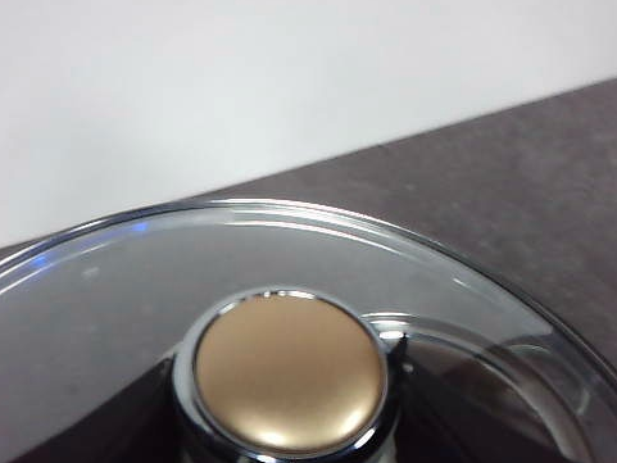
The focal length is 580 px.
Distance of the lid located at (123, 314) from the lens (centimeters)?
18.0cm.
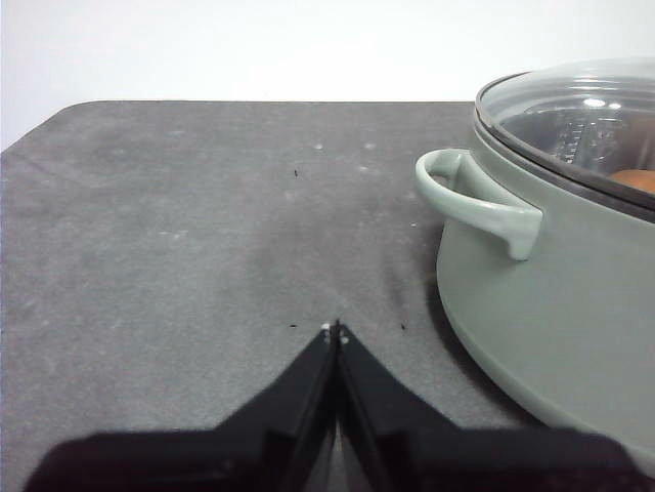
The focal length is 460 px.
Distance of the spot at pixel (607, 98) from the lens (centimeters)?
31.8cm.
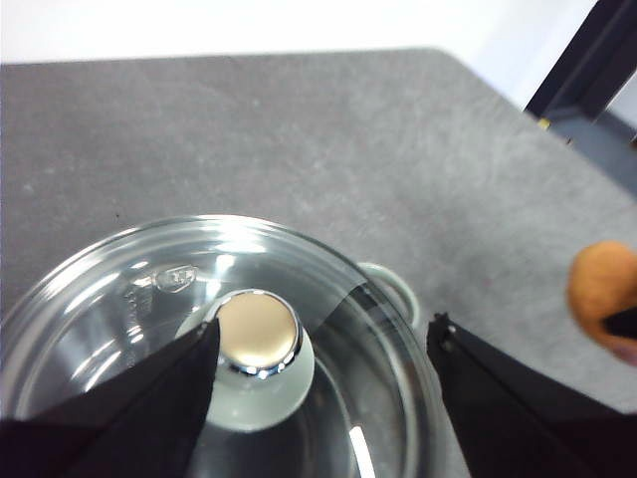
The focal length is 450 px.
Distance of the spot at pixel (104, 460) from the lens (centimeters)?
7.5cm.
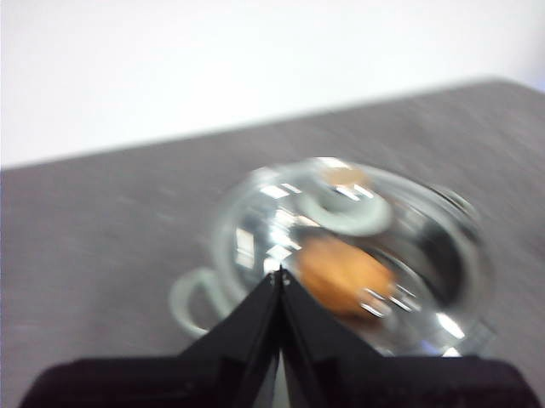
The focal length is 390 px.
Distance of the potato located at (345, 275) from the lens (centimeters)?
35.6cm.
